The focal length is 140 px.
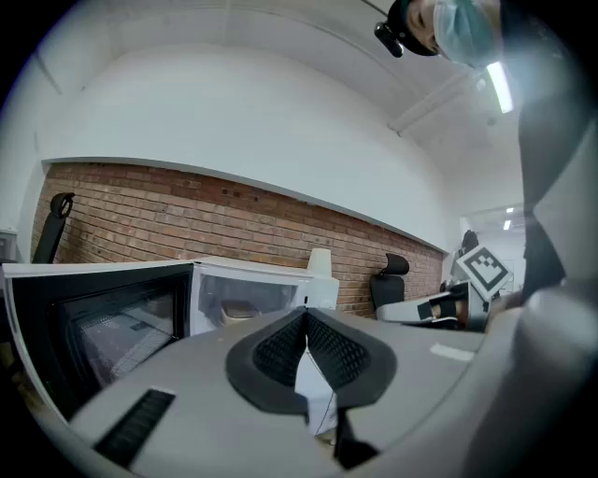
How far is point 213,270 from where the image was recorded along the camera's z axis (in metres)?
0.33

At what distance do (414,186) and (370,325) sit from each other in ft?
6.50

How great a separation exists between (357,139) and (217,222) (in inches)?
52.07

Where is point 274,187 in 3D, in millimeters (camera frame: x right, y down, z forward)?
(-152, -293, 776)

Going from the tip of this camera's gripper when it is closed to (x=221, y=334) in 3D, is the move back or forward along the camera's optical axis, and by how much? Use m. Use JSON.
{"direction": "back", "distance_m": 0.047}

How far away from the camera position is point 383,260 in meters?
1.22

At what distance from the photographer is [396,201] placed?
3.864 feet

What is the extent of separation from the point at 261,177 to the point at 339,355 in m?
0.81

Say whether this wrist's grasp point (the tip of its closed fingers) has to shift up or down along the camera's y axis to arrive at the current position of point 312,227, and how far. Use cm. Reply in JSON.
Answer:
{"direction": "up", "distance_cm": 12.8}

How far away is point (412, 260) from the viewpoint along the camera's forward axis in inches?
56.68

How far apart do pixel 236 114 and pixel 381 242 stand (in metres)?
1.54

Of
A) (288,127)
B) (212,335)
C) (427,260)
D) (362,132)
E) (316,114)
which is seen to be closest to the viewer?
(212,335)

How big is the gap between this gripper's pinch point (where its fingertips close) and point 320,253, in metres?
0.71

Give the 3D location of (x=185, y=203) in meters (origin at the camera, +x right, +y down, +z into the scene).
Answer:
(-0.678, -0.201, 0.683)

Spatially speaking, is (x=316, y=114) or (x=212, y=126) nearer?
(x=212, y=126)

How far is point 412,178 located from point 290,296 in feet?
6.29

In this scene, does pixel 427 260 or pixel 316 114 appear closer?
pixel 316 114

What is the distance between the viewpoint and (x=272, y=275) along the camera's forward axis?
15.16 inches

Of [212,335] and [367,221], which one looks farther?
[367,221]

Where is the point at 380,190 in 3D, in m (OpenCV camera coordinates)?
(0.694, -0.410, 1.094)

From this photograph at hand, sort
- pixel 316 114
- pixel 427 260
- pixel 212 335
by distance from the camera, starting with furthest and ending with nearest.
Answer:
pixel 427 260 > pixel 316 114 > pixel 212 335

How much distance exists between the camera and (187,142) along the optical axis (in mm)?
572

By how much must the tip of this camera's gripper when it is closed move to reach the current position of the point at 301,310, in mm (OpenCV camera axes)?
(-7, 3, -8)

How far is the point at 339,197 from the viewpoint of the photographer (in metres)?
0.91

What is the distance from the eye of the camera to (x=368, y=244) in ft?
3.80

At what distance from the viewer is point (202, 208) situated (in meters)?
0.72

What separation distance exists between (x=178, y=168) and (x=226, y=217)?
40.9 centimetres
